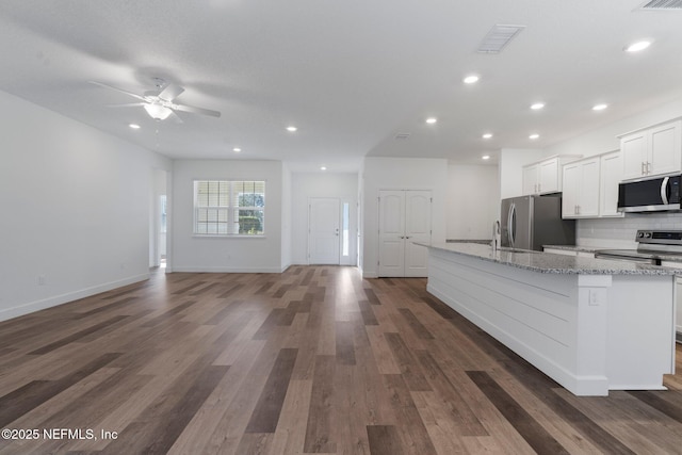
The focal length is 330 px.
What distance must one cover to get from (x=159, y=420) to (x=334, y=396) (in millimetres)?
1059

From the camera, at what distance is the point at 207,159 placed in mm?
8055

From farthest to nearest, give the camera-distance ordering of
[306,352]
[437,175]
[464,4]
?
[437,175] > [306,352] > [464,4]

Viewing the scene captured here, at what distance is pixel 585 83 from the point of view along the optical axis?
3.53 m

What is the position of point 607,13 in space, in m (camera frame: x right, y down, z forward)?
(1.89, -1.52, 2.36)

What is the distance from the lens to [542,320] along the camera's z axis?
2697 millimetres

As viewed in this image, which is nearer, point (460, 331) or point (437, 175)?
point (460, 331)

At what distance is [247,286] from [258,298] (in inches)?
47.5

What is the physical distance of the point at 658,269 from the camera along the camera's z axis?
2332mm

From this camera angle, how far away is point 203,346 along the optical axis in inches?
124

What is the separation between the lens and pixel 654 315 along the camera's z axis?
2.38 metres

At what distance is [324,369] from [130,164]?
19.4ft

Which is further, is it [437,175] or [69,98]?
[437,175]

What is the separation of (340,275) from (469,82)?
520 cm

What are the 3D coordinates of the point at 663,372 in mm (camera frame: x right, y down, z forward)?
(2321, 1043, 2400)

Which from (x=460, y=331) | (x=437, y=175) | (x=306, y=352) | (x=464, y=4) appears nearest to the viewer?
(x=464, y=4)

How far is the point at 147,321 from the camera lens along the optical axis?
3971mm

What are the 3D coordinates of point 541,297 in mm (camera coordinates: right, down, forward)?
(1630, 571, 2705)

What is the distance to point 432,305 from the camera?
4.89 m

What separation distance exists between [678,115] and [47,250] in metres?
8.23

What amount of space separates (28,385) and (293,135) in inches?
180

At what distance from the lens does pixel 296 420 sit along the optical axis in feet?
6.46

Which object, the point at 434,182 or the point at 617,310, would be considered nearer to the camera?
the point at 617,310
